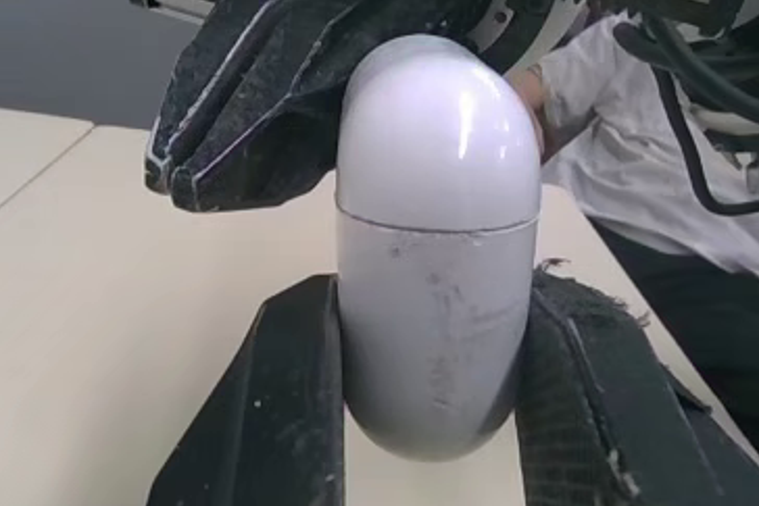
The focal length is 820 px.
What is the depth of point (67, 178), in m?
0.493
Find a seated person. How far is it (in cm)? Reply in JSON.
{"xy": [620, 157], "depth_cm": 100.6}
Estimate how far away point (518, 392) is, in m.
0.083
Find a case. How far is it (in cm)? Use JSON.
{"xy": [438, 250], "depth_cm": 7.8}
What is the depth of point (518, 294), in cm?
8.1
